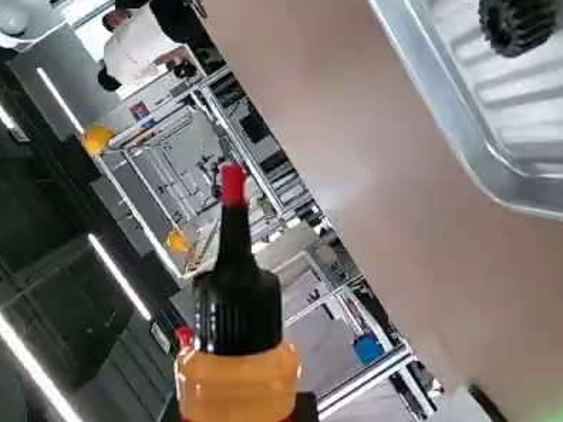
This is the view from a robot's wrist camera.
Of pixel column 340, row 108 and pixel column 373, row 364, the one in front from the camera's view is pixel column 340, row 108.
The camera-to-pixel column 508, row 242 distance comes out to 12.1 inches.
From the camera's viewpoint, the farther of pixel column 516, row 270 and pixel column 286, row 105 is pixel column 286, row 105.
